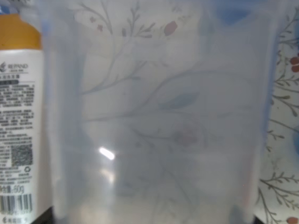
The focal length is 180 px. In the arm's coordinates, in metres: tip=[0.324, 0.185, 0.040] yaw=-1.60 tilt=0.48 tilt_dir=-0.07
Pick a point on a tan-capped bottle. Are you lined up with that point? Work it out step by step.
Tan-capped bottle: pixel (12, 97)
Spot straight below the gripper: (149, 192)
Offset right in the picture ≈ -0.089 m
Offset up in the picture ≈ 0.060 m
Picture right, in the arm's axes = (cos(yaw), sin(yaw)) = (cos(-1.60), sin(-1.60)) = (-0.029, -1.000)
Picture up, in the arm's axes = (-sin(yaw), cos(yaw)) = (1.000, -0.029)
Move = offset right · picture right + offset up · picture up = -0.089 · (-0.029, -1.000) + 0.060 · (1.000, -0.029) = (0.063, 0.087) m
Target = tip + move = (0.324, 0.185) + (0.063, 0.087) = (0.387, 0.272) m
Distance to move = √(0.063² + 0.087²) = 0.107 m
Lined up (within 0.02 m)? 0.107 ≥ 0.02, so no
